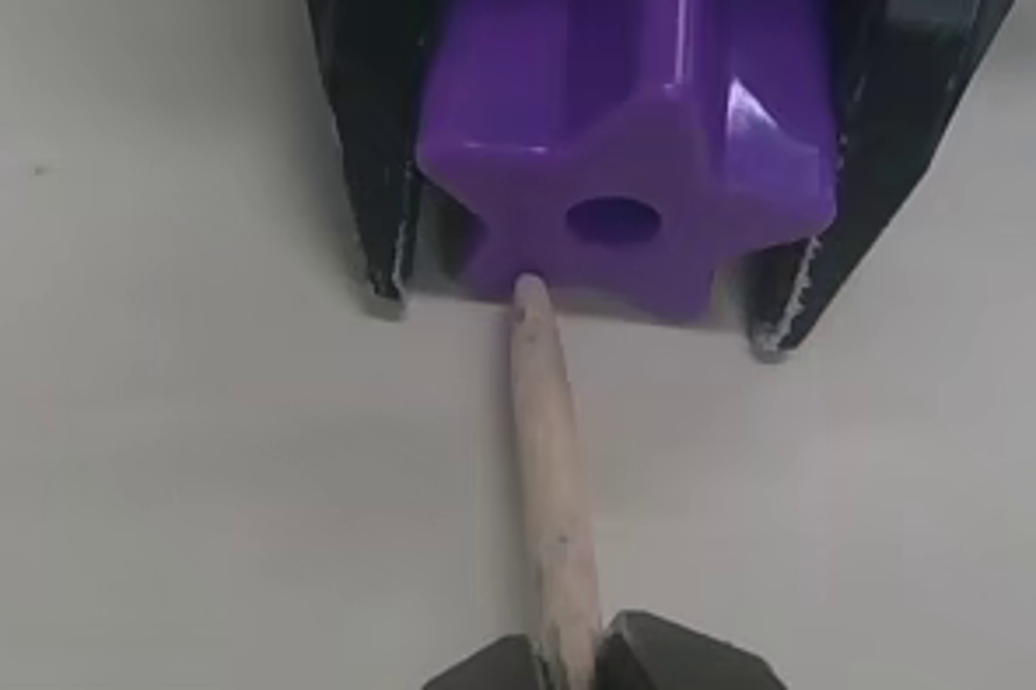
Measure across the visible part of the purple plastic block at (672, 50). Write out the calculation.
True size: about 2.7 cm
Edge pixels: (439, 50), (827, 50)
Size in the image = 827 - 439 = 388 px
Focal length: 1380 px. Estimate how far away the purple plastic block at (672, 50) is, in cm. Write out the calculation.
Distance = focal length * true size / size in the image = 1380 * 2.7 / 388 = 9.6 cm
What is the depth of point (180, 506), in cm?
10.7
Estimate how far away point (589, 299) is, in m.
0.114
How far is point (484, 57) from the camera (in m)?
0.098
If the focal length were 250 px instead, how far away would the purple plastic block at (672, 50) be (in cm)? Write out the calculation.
Distance = focal length * true size / size in the image = 250 * 2.7 / 388 = 1.7 cm
